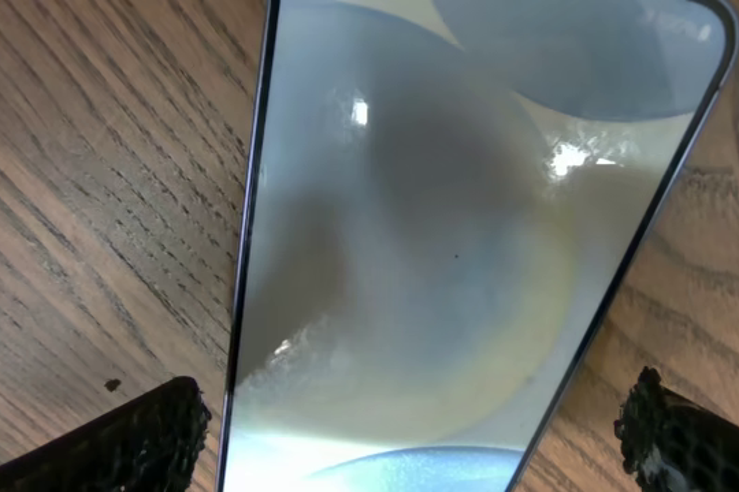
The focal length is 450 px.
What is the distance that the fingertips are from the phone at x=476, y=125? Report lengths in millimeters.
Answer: Around 59 millimeters.
